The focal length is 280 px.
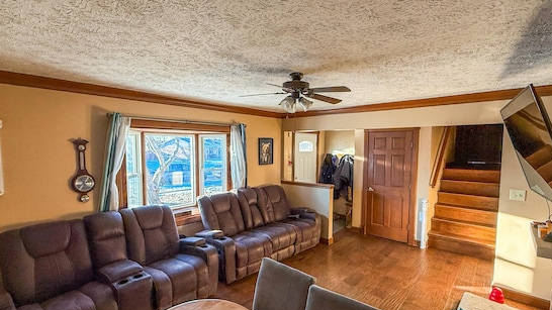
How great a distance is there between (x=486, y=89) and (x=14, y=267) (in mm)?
4894

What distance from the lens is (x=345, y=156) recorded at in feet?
20.0

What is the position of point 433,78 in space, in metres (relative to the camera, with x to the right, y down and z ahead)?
(1.46, -0.71, 2.72)

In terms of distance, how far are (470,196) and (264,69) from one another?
4.35m

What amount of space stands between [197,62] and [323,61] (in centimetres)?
95

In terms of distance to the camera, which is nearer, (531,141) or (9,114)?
(531,141)

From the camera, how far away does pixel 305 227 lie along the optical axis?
422 centimetres

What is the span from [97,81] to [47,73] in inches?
16.1

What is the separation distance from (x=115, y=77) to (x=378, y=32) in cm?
228

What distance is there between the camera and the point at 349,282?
3388 mm

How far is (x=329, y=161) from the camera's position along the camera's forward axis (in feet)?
21.1

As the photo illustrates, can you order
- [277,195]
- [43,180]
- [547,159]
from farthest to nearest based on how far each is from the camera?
[277,195] → [43,180] → [547,159]

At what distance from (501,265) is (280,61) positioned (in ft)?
11.1

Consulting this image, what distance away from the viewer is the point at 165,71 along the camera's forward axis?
2.34 metres

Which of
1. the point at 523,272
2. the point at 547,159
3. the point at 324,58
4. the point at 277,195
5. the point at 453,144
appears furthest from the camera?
the point at 453,144

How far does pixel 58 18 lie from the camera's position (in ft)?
4.43

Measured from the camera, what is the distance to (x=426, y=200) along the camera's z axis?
15.0ft

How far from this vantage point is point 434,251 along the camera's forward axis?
444 centimetres

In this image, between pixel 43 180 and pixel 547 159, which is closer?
pixel 547 159

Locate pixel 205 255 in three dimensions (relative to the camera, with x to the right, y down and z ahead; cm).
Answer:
(-77, 110, 291)

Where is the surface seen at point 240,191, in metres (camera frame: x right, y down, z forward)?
(-0.58, 0.58, 4.27)

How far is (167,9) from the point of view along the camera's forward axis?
51.1 inches

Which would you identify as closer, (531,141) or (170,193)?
(531,141)
